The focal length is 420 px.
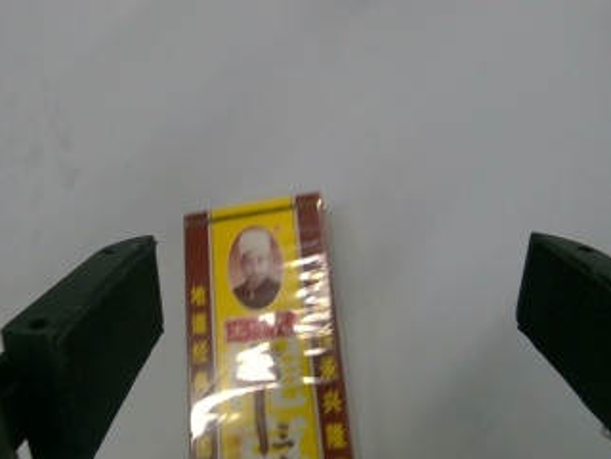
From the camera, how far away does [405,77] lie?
0.201 metres

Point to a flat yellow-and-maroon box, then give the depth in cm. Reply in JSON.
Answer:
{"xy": [268, 326], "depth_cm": 15.5}

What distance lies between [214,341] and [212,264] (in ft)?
0.098

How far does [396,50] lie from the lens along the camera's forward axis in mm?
207

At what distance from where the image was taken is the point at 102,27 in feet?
0.799

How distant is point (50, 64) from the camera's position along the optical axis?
24.2 cm

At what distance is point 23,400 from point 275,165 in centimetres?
15.2

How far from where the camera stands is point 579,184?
6.87 inches

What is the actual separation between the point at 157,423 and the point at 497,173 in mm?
181

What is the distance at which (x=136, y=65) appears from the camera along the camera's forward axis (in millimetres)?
231

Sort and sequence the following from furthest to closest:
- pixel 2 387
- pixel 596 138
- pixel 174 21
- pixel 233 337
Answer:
pixel 174 21
pixel 596 138
pixel 233 337
pixel 2 387

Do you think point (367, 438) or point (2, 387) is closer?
point (2, 387)

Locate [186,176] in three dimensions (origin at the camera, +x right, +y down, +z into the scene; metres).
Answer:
(-0.060, -0.026, 0.206)

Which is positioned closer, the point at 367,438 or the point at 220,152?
the point at 367,438

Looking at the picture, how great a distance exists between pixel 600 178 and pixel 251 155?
15.3 centimetres

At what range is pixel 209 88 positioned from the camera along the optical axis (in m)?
0.219

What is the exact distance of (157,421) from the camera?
174 mm

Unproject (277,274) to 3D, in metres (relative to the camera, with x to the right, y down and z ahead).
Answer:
(-0.011, 0.017, 0.161)
